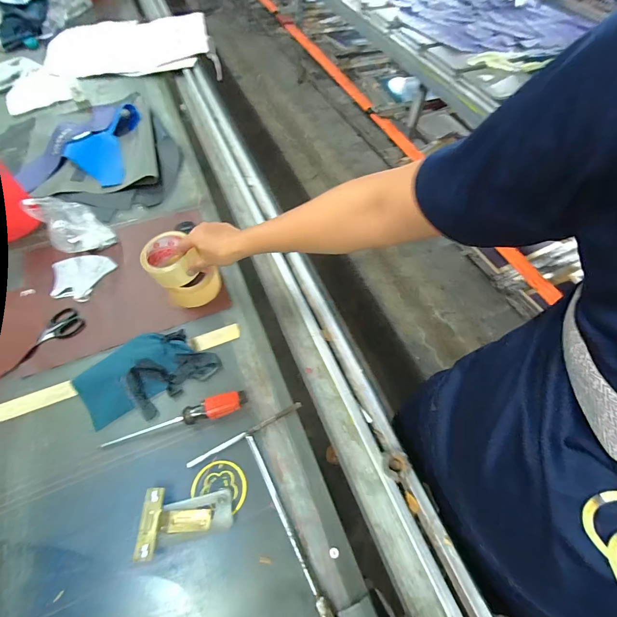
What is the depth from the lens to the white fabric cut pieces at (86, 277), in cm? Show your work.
Edges: (51, 266), (117, 266)
Actual size across the view ≈ 14.0 cm
Size in pixels = 117 − 51 = 66 px
Focal length ≈ 310 px
Distance = focal length × actual size / size in pixels = 310 × 14.0 / 66 = 65.8 cm
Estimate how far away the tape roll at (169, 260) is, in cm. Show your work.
Edges: (159, 235), (176, 289)
Actual size across the view ≈ 10.6 cm
Size in pixels = √((176 − 159)² + (289 − 235)²) = 57 px
Distance = focal length × actual size / size in pixels = 310 × 10.6 / 57 = 57.6 cm
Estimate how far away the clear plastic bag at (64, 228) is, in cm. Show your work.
Edges: (22, 201), (116, 242)
Actual size across the view ≈ 22.1 cm
Size in pixels = √((116 − 22)² + (242 − 201)²) = 103 px
Distance = focal length × actual size / size in pixels = 310 × 22.1 / 103 = 66.5 cm
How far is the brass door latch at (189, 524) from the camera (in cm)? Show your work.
Edges: (139, 523), (233, 523)
Actual size across the view ≈ 13.2 cm
Size in pixels = 233 − 139 = 94 px
Distance = focal length × actual size / size in pixels = 310 × 13.2 / 94 = 43.5 cm
